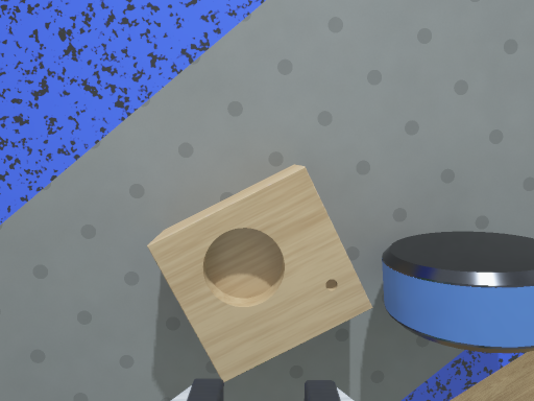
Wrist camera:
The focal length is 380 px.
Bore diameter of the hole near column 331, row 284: 0.6 cm
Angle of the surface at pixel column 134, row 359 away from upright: 90 deg
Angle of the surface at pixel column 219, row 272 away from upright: 90 deg
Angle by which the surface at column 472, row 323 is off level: 31 deg
